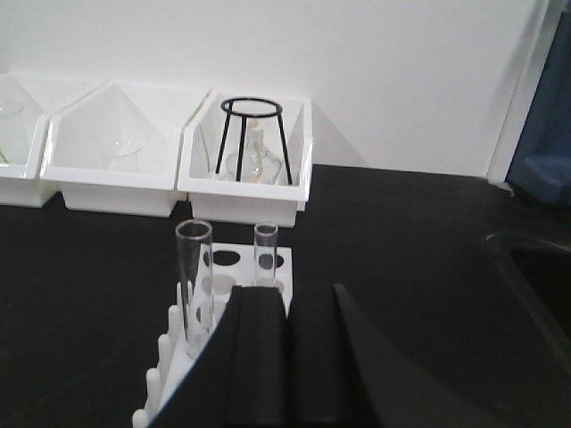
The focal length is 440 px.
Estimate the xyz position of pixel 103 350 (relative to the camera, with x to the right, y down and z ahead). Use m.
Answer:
(-0.151, 0.126, 0.369)

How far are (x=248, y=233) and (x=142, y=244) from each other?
0.405 feet

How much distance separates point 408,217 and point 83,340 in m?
0.421

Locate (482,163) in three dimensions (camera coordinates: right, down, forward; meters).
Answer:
(0.326, -0.059, 0.733)

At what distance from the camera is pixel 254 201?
531 mm

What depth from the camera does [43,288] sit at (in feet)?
1.410

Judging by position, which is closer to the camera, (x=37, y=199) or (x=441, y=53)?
(x=37, y=199)

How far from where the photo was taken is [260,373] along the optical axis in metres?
0.077

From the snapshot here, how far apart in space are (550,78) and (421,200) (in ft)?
0.837

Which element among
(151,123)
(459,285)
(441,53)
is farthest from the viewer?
(151,123)

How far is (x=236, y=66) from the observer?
67.2cm

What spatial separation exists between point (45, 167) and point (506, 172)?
670 mm

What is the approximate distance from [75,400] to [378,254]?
340 millimetres

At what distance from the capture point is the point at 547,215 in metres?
0.639

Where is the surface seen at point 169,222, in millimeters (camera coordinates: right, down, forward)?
(-143, 29, 547)

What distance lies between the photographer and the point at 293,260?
497mm

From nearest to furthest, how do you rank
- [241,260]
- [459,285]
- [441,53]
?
[241,260] → [459,285] → [441,53]

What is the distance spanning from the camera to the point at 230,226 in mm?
551

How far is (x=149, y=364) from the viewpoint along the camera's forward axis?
0.361 m

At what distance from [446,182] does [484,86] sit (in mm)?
155

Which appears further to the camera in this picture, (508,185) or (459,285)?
(508,185)

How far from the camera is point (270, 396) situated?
0.071 meters

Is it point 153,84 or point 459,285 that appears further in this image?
point 153,84
